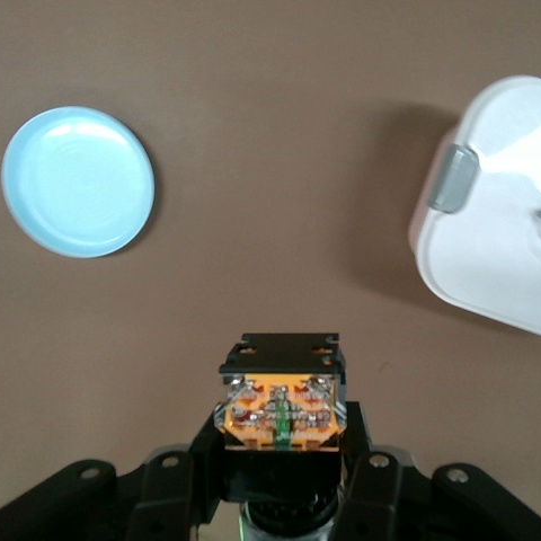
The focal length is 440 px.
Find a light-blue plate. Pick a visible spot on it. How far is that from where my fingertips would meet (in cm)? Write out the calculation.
Where the fingertips would meet: pixel (287, 440), depth ≈ 16.4 cm
Light-blue plate: pixel (77, 175), depth ≈ 56.0 cm
Ahead = object depth - fingertip depth = 56.0 - 16.4 = 39.6 cm
Right of the fingertips ≈ -29.6 cm
Down from the fingertips ≈ -19.1 cm
Straight-line distance = sqrt(ahead^2 + right^2 + down^2) = sqrt(39.6^2 + (-29.6)^2 + (-19.1)^2) = 53.0 cm
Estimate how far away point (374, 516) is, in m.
0.089
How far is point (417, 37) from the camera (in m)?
0.547
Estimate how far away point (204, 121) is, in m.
0.556
